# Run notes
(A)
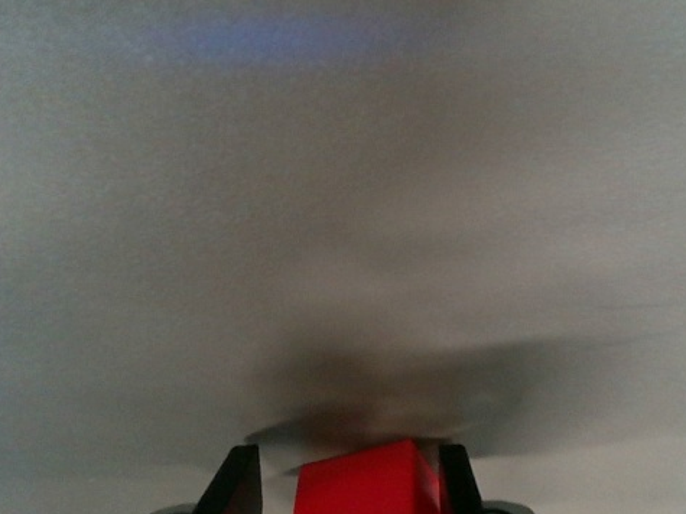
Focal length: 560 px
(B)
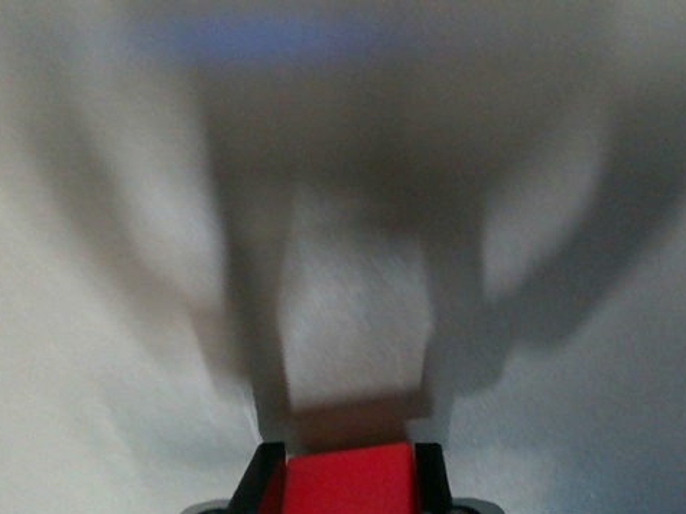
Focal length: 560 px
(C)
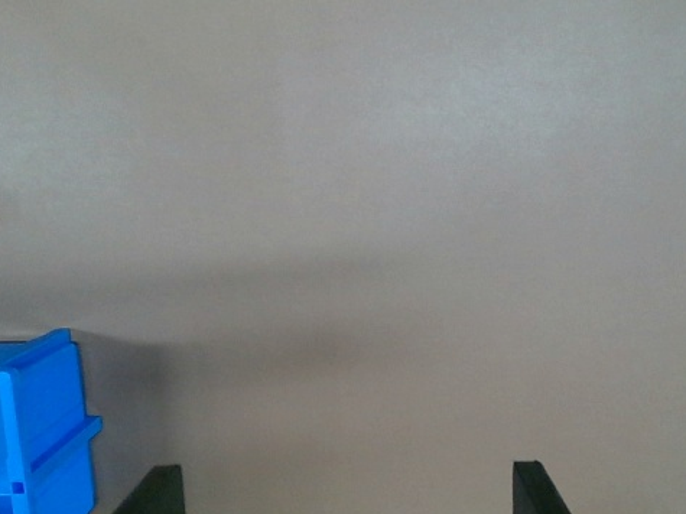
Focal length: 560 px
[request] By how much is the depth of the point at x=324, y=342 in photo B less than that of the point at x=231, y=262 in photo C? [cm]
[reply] 54.1 centimetres
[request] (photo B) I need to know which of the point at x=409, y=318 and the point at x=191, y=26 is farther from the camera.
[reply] The point at x=409, y=318
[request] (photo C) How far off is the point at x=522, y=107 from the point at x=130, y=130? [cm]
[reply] Around 45.1 centimetres
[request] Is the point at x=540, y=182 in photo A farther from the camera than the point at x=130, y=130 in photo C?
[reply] No
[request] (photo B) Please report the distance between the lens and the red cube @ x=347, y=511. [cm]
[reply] Around 12.7 centimetres
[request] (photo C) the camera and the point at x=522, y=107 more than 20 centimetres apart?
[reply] Yes
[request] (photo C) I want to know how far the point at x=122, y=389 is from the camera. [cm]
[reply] Around 72.6 centimetres
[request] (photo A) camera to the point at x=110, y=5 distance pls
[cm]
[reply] Around 9.1 centimetres
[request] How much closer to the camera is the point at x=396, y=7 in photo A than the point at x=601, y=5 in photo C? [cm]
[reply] 50.2 centimetres
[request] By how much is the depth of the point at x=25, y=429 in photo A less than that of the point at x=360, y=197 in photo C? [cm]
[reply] 49.4 centimetres
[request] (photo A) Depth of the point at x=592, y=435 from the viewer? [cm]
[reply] Around 14.2 centimetres
